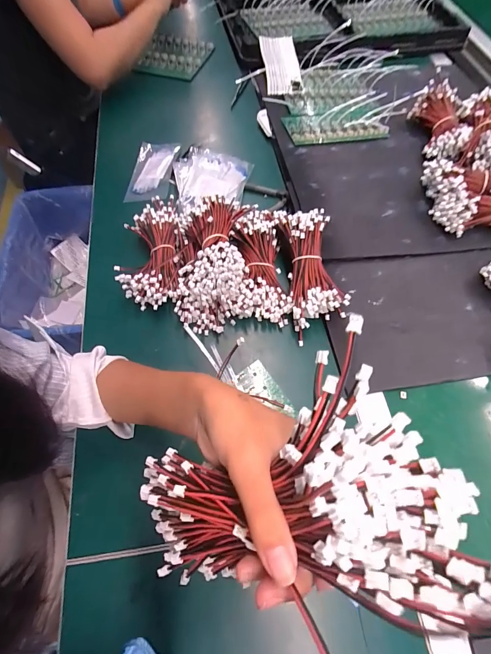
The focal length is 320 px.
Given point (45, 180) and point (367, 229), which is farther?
point (45, 180)

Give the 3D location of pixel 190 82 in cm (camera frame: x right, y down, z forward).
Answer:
(-12.1, -53.0, 68.8)

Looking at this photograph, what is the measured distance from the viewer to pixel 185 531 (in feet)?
0.638

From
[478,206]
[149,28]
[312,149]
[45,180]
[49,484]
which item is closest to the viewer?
[49,484]

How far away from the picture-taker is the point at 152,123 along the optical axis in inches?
29.09

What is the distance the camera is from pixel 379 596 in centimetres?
12.4

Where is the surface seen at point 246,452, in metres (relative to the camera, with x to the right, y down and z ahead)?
(0.000, 0.066, 0.168)

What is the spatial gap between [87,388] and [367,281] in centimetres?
39.7

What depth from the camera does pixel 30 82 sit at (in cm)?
67.4

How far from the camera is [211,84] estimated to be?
696mm

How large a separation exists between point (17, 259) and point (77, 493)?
57.1 centimetres

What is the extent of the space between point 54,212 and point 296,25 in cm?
74.4

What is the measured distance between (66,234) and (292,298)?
69.3cm

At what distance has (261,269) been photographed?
0.457 metres

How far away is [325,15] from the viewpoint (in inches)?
31.34

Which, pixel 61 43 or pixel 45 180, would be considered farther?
pixel 45 180

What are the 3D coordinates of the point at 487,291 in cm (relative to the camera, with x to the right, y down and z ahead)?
(35.2, -5.2, 48.8)

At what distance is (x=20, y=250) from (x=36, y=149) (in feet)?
0.846

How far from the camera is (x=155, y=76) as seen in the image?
70.6cm

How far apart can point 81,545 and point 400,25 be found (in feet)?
3.927

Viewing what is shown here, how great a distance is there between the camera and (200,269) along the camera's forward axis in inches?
16.17

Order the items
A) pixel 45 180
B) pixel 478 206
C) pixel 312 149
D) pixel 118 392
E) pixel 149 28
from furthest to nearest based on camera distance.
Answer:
pixel 45 180 → pixel 149 28 → pixel 312 149 → pixel 478 206 → pixel 118 392

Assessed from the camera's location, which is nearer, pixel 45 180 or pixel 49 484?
pixel 49 484
